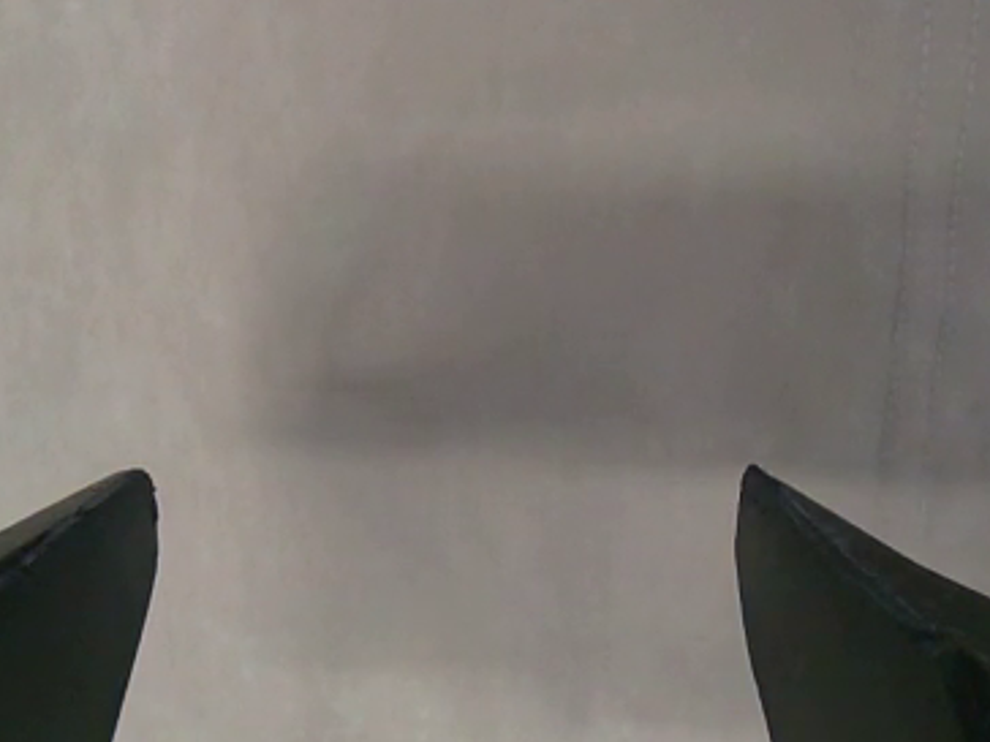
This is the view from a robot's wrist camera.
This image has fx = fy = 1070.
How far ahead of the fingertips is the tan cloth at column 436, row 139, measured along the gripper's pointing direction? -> Approx. 0.049m
